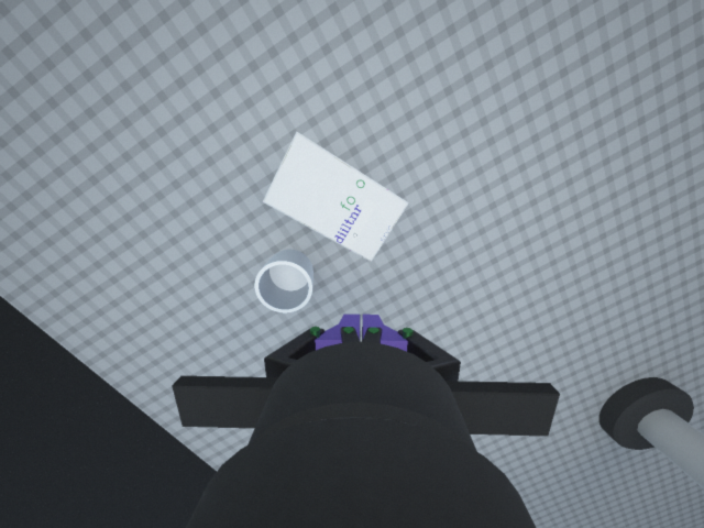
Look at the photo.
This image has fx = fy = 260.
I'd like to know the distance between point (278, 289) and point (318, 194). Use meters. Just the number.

0.120

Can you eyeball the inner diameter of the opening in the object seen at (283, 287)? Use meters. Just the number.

0.036

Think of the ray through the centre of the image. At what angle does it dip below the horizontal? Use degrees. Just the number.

70

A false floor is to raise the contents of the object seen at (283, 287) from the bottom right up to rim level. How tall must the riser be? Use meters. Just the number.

0.030

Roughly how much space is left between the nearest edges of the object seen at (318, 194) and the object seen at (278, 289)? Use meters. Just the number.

0.038

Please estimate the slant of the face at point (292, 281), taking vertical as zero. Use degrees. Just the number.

90

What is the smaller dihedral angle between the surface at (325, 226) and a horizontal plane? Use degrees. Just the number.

1

